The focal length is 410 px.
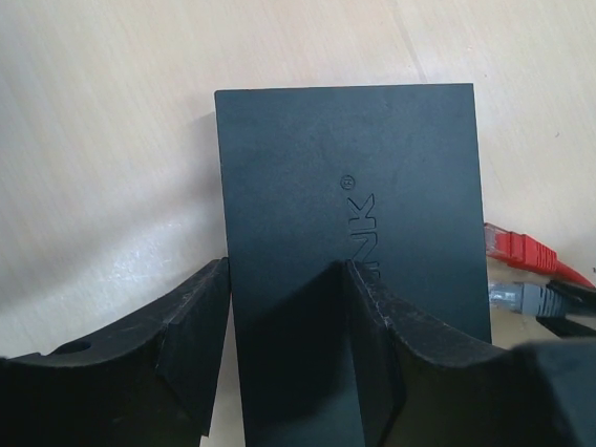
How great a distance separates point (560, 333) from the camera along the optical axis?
6.97 inches

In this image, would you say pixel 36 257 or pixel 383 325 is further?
pixel 36 257

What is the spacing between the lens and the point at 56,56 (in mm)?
156

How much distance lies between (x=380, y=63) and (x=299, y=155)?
0.068m

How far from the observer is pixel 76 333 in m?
0.158

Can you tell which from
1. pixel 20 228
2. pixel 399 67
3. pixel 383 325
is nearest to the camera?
pixel 383 325

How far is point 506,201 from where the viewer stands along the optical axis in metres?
0.184

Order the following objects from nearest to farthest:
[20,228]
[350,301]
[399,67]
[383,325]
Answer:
[383,325] → [350,301] → [20,228] → [399,67]

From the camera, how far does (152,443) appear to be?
0.246ft

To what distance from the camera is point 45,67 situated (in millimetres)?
156

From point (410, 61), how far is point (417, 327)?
133 mm

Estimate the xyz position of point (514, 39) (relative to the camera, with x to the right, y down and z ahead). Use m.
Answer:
(0.099, -0.084, 0.184)

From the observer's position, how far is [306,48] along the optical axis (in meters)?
0.170

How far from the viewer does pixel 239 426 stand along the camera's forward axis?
0.551 ft

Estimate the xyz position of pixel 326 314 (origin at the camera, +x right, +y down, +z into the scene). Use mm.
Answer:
(10, 31, 141)

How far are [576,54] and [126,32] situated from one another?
7.88 inches

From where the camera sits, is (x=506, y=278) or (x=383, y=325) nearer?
(x=383, y=325)

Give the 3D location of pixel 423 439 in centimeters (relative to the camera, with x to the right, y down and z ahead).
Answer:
(1.9, 3.3, 6.2)

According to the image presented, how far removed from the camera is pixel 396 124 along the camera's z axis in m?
0.144

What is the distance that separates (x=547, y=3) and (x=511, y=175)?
8.2 cm

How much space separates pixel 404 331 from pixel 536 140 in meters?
0.150

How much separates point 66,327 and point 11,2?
124mm
